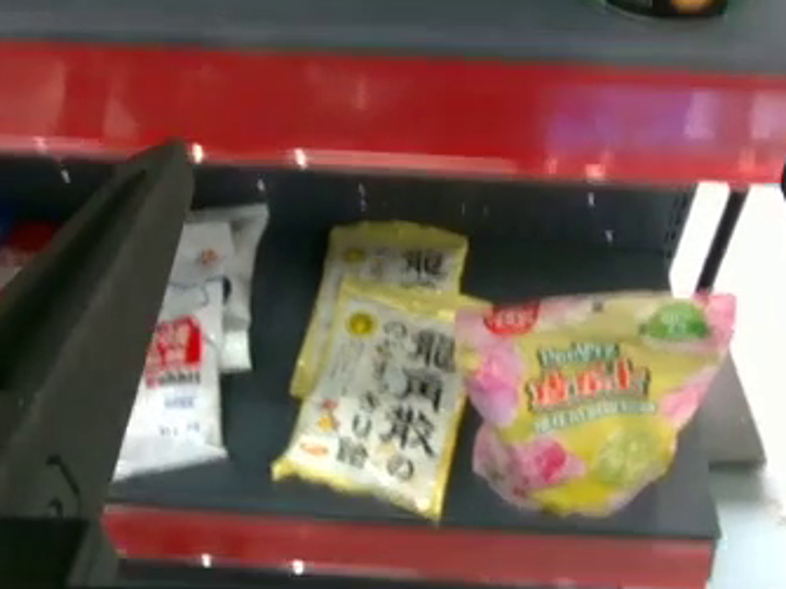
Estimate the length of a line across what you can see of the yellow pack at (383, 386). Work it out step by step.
Actual size ~ 18.2 cm
Edges: (356, 491), (410, 289)
Size in the image = sqrt((410 - 356)**2 + (491 - 289)**2) = 209 px
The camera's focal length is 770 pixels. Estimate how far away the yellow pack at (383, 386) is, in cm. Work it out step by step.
Depth = focal length * actual size / size in the image = 770 * 18.2 / 209 = 67.1 cm
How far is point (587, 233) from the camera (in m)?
0.77
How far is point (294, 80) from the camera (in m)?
0.27
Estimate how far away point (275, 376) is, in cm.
65.7
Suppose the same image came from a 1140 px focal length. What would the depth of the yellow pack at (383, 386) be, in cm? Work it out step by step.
Depth = focal length * actual size / size in the image = 1140 * 18.2 / 209 = 99.3 cm
